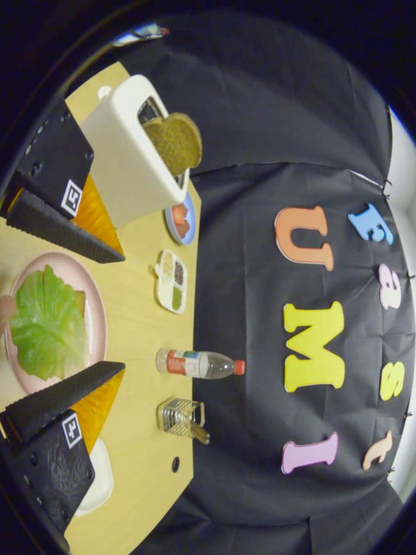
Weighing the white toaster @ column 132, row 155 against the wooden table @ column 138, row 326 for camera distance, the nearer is the white toaster.
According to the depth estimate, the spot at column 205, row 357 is 0.431 m from the camera.
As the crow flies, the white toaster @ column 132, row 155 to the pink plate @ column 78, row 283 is 0.194 m.
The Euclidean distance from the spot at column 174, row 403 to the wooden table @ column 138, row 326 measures 0.233 m.
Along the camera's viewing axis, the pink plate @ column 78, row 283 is 0.244 m out.
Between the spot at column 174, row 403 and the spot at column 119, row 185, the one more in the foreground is the spot at column 119, row 185.
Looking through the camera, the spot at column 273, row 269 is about 0.817 m away.
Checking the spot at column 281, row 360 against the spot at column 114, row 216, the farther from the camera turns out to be the spot at column 281, row 360.
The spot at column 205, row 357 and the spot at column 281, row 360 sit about 0.458 m from each other.
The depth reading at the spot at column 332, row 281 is 0.733 m.
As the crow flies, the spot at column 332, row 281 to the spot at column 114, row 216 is 0.904 m.
